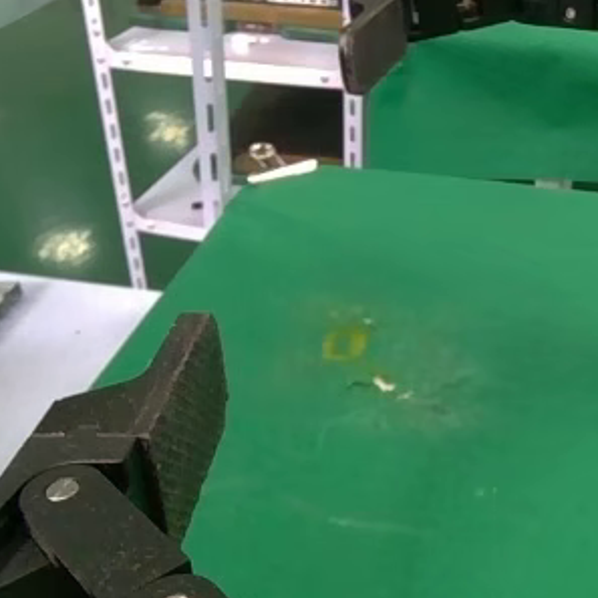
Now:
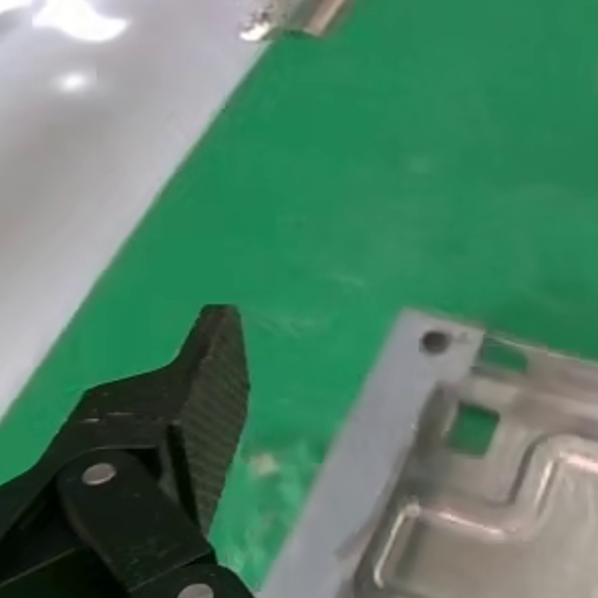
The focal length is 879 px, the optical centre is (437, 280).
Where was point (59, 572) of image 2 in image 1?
on the gripper
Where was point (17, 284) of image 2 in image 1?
out of view
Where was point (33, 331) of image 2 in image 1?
out of view
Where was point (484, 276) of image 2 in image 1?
out of view
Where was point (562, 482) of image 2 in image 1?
out of view
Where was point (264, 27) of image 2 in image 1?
out of view
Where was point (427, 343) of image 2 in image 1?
out of view
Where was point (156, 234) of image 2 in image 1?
out of view
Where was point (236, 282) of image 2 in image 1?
out of view
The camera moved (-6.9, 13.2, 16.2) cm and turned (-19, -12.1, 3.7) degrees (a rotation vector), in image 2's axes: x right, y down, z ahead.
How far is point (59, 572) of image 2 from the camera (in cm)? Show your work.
Same point in image 1: it moves with the camera, so can't triangulate
Depth by eye ~ 10.2 cm
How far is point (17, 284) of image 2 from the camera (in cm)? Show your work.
Same point in image 1: out of view, so can't triangulate
Depth by eye ~ 30.1 cm
